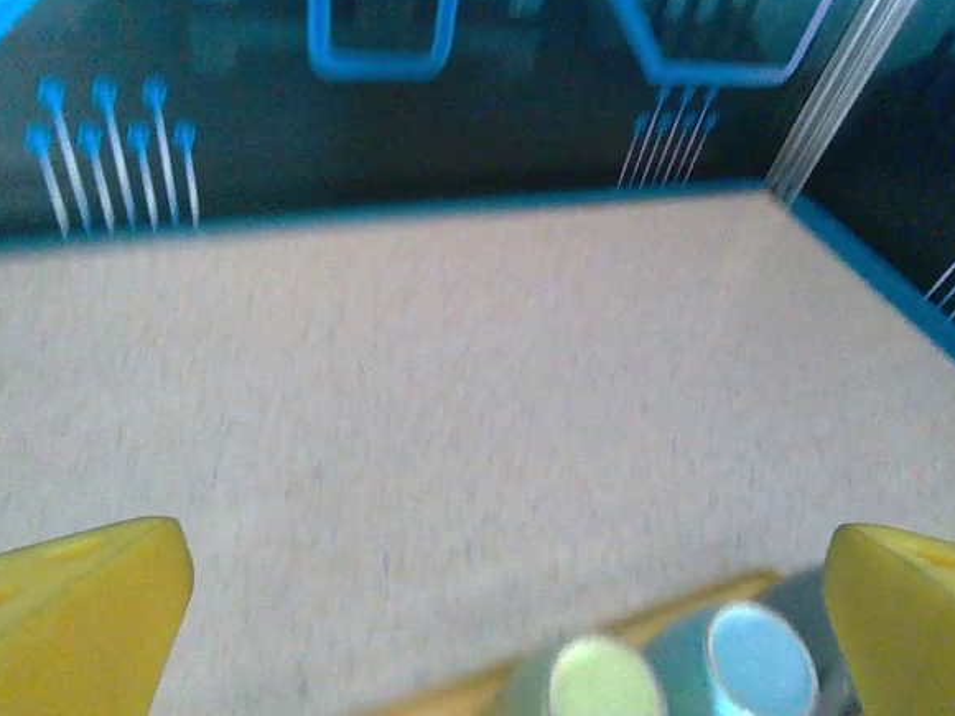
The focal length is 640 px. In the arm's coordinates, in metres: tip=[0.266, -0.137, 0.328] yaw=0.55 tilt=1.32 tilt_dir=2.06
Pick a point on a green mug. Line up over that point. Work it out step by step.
Green mug: pixel (608, 687)
Going straight down, the gripper lands: below the picture
Offset right in the picture ≈ 0.094 m
Offset up in the picture ≈ 0.056 m
Picture right, in the arm's axes = (cos(yaw), sin(yaw)) = (cos(0.55), sin(0.55)) = (0.853, 0.523)
Picture up, in the arm's axes = (-sin(yaw), cos(yaw)) = (-0.523, 0.853)
Move = offset right · picture right + offset up · picture up = 0.094 · (0.853, 0.523) + 0.056 · (-0.523, 0.853) = (0.051, 0.097) m
Target = tip + move = (0.266, -0.137) + (0.051, 0.097) = (0.317, -0.040) m
Length of the move = √(0.051² + 0.097²) = 0.110 m
Already lined up (within 0.02 m)? 0.110 ≥ 0.02, so no
